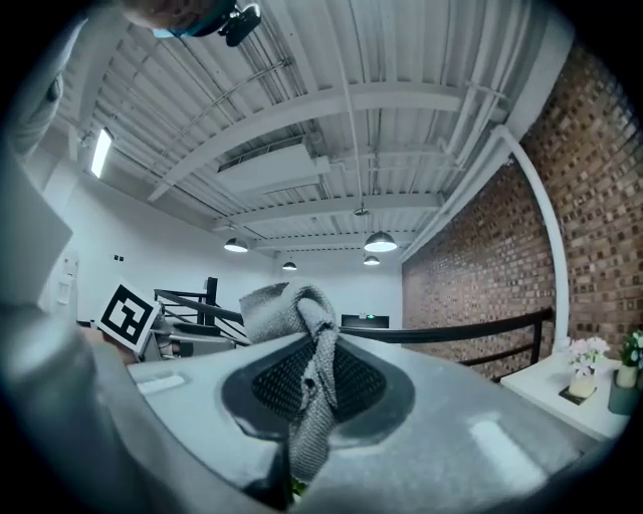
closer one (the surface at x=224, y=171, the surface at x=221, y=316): The surface at x=221, y=316.
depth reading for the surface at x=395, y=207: 2.6 metres.
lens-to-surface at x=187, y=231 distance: 3.2 metres.
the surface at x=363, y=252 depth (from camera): 6.1 metres.
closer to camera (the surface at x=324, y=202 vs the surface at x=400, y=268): The surface at x=324, y=202.
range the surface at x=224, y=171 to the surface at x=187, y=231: 2.7 metres.
